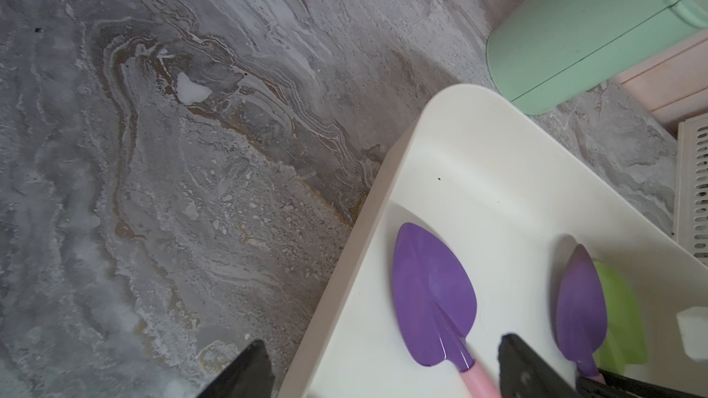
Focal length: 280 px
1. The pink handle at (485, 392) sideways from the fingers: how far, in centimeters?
right by 7.4
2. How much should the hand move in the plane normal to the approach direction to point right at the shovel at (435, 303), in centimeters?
right by 3.6; down by 7.2
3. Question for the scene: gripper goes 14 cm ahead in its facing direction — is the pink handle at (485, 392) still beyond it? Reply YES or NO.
NO.
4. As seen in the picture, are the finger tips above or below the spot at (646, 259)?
Below.
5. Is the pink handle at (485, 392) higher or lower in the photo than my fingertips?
Lower.
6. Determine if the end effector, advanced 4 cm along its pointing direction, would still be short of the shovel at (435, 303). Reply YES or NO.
YES.
